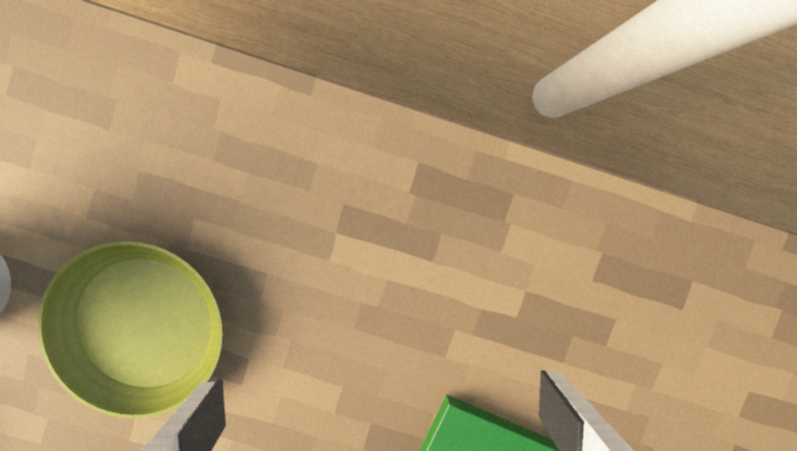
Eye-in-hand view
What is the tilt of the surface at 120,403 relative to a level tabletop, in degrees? 55 degrees
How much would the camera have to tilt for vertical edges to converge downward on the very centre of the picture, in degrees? 6 degrees
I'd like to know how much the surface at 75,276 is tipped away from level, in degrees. 52 degrees
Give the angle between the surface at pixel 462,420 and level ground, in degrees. 0 degrees
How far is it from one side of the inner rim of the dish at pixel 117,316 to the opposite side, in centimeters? 10 centimetres
